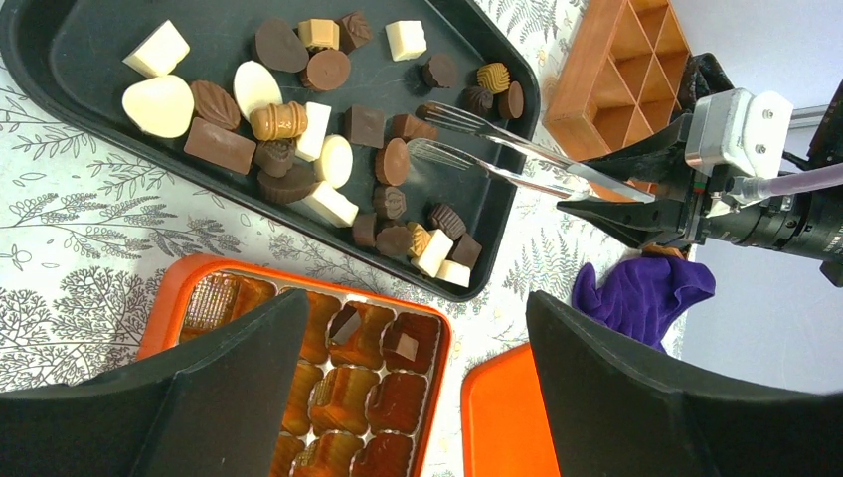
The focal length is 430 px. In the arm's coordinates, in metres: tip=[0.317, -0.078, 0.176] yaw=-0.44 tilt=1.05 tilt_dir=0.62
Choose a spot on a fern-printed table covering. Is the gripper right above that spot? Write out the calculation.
Fern-printed table covering: pixel (103, 218)
Going straight down, the gripper lands at: (253, 269)
Gap right in the picture ≈ -0.078 m
Gap up in the picture ≈ 0.030 m
Picture right, in the arm's axes = (cos(yaw), sin(yaw)) = (cos(-0.44), sin(-0.44)) = (0.905, -0.426)
Picture up, in the arm's axes = (-sin(yaw), cos(yaw)) = (0.426, 0.905)
Move = gap right × picture right + gap up × picture up = -0.078 × (0.905, -0.426) + 0.030 × (0.426, 0.905) = (-0.058, 0.060) m
New position = tip + move = (0.317, -0.078) + (-0.058, 0.060) = (0.259, -0.018) m
Length of the move = √((-0.058)² + 0.060²) = 0.083 m
Lined up (within 0.02 m)? 0.083 ≥ 0.02, so no
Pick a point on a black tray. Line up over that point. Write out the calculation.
Black tray: pixel (69, 39)
Going straight down, the gripper lands at: (253, 269)
Gap right in the picture ≈ -0.092 m
Gap up in the picture ≈ 0.120 m
Picture right, in the arm's axes = (cos(yaw), sin(yaw)) = (cos(-0.44), sin(-0.44)) = (0.905, -0.426)
Picture up, in the arm's axes = (-sin(yaw), cos(yaw)) = (0.426, 0.905)
Move = gap right × picture right + gap up × picture up = -0.092 × (0.905, -0.426) + 0.120 × (0.426, 0.905) = (-0.032, 0.148) m
New position = tip + move = (0.317, -0.078) + (-0.032, 0.148) = (0.285, 0.070) m
Length of the move = √((-0.032)² + 0.148²) = 0.151 m
Lined up before the move (within 0.02 m)? 0.151 ≥ 0.02, so no
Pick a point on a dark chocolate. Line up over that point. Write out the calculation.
Dark chocolate: pixel (215, 144)
Going straight down, the gripper lands at: (253, 269)
Gap right in the picture ≈ -0.029 m
Gap up in the picture ≈ 0.073 m
Picture right, in the arm's axes = (cos(yaw), sin(yaw)) = (cos(-0.44), sin(-0.44)) = (0.905, -0.426)
Picture up, in the arm's axes = (-sin(yaw), cos(yaw)) = (0.426, 0.905)
Move = gap right × picture right + gap up × picture up = -0.029 × (0.905, -0.426) + 0.073 × (0.426, 0.905) = (0.005, 0.078) m
New position = tip + move = (0.317, -0.078) + (0.005, 0.078) = (0.322, 0.000) m
Length of the move = √(0.005² + 0.078²) = 0.078 m
Lined up before the move (within 0.02 m)? 0.078 ≥ 0.02, so no
